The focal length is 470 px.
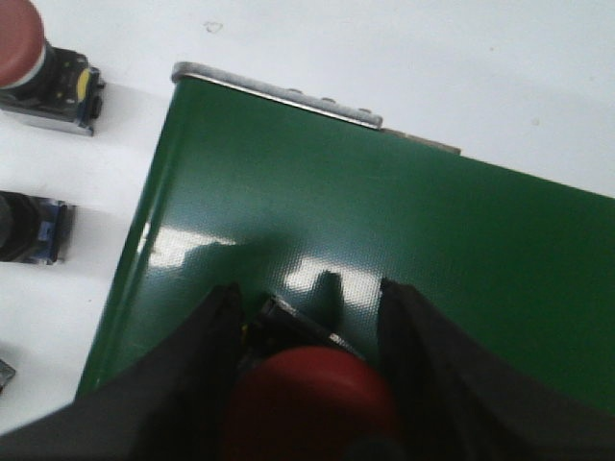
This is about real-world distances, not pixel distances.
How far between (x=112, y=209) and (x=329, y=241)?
120 millimetres

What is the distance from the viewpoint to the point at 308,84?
0.251 metres

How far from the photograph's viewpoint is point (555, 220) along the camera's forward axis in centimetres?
18.1

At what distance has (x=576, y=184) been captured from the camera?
0.262m

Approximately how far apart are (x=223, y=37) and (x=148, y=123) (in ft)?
0.195

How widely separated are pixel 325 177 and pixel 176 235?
5.7 centimetres

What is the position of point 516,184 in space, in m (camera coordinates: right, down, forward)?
(0.079, -0.010, 0.181)

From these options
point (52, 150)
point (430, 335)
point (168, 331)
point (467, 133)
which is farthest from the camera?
point (467, 133)

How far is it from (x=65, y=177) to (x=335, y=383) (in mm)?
191

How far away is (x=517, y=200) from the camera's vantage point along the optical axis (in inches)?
7.11

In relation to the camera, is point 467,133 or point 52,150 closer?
point 52,150

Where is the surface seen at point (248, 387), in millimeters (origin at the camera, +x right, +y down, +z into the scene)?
(-12, 36, 97)

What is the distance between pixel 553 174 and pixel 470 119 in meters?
0.055

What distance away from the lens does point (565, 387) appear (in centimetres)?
17.4

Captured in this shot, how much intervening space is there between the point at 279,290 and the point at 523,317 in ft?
0.296

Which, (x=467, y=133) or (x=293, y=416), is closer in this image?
(x=293, y=416)

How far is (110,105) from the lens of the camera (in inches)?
9.36

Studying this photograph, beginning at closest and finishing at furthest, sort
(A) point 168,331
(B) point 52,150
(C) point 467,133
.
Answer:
(A) point 168,331
(B) point 52,150
(C) point 467,133

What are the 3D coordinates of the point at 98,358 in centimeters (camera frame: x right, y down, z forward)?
(-7.1, 5.0, 16.2)

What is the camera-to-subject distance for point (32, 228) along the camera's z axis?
0.637 ft

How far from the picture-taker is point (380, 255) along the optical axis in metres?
0.173

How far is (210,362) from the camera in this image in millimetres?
82

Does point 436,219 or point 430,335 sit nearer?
point 430,335
